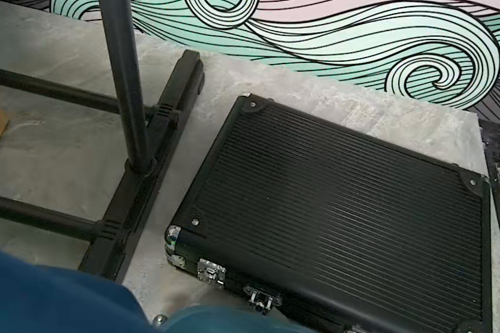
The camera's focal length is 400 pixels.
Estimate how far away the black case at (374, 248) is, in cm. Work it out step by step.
True span ~ 29.0 cm
Opposite edges: (192, 184), (490, 289)
Span in pixels = sqrt((490 - 192)**2 + (289 - 184)**2) = 316 px
Distance = focal length * true span / span in pixels = 400 * 29.0 / 316 = 36.7 cm
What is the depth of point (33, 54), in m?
0.58
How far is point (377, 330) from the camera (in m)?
0.34
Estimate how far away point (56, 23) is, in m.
0.62
